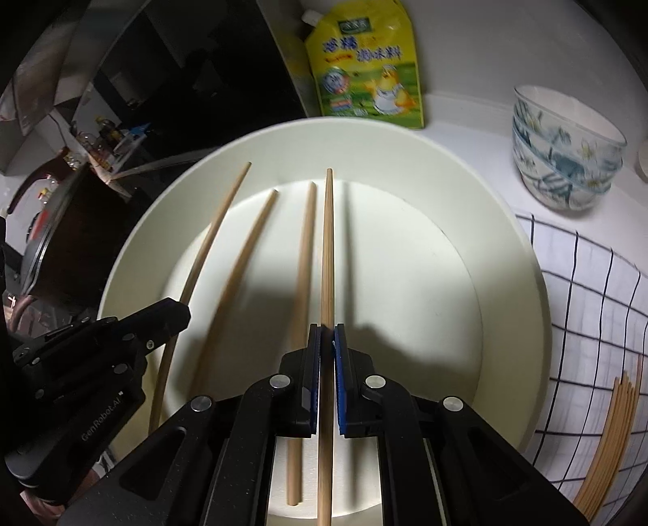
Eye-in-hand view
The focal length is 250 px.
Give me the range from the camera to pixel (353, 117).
Approx. 0.257m.
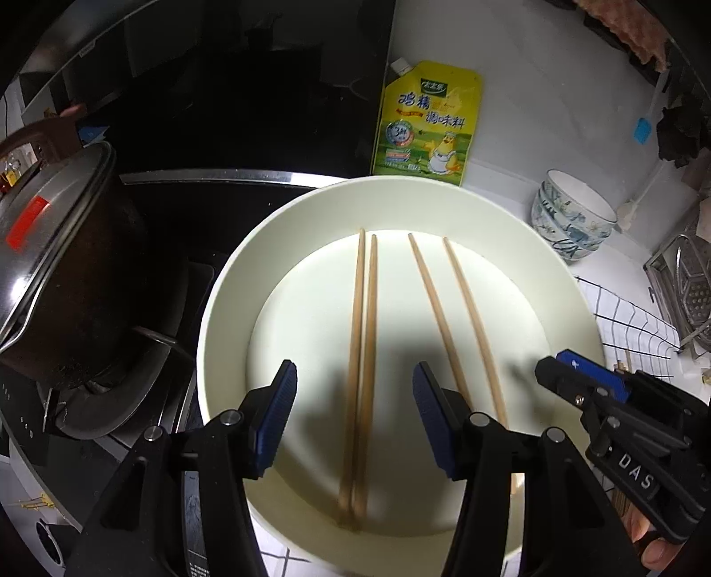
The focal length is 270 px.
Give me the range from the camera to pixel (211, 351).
Approx. 0.134m.
